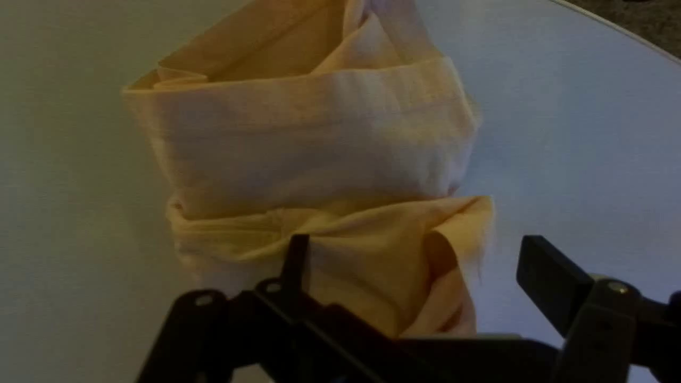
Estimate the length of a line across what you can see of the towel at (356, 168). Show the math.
Real size ≈ 14.5 cm
Edges: (161, 168), (465, 168)
Size in the image = 465 − 161 = 304 px
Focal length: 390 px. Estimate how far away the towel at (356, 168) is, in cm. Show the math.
Distance from the camera = focal length × real size / size in the image = 390 × 14.5 / 304 = 18.6 cm
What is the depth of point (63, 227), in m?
0.21
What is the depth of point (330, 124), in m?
0.17
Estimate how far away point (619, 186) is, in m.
0.23
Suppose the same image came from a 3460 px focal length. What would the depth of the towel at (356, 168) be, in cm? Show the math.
Distance from the camera = focal length × real size / size in the image = 3460 × 14.5 / 304 = 165.0 cm
